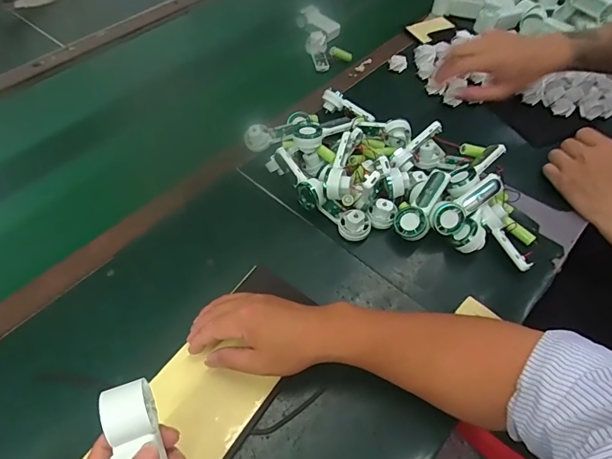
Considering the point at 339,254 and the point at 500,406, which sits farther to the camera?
the point at 339,254

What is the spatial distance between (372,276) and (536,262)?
0.642 feet

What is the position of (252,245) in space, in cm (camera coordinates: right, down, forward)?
(-6.8, 2.0, 50.8)

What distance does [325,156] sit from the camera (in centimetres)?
55.1

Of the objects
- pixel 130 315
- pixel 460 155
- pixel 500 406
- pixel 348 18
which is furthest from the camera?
pixel 348 18

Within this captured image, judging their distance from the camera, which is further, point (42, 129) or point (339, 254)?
point (42, 129)

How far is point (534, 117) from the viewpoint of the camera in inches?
27.17

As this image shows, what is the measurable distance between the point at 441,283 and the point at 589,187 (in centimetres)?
23.7

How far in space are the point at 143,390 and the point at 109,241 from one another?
0.277 meters

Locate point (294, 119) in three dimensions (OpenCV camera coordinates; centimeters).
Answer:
(-1.8, -16.3, 60.3)

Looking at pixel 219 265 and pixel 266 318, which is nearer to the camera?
pixel 266 318

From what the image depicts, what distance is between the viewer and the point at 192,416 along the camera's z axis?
38.7cm

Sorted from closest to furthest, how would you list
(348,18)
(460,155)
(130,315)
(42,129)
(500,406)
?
(500,406)
(130,315)
(460,155)
(42,129)
(348,18)

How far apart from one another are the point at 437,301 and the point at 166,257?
331mm

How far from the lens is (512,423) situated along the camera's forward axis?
37.2 centimetres

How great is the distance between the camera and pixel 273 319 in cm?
37.6

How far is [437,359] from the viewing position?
14.81 inches

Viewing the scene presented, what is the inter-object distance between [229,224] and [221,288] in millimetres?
84

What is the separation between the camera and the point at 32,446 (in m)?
0.364

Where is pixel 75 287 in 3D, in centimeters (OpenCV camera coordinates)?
(-27.3, 6.9, 45.8)

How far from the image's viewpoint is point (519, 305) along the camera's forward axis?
0.483 meters

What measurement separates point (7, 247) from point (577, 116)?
93.0 cm

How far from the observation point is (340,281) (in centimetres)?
49.0
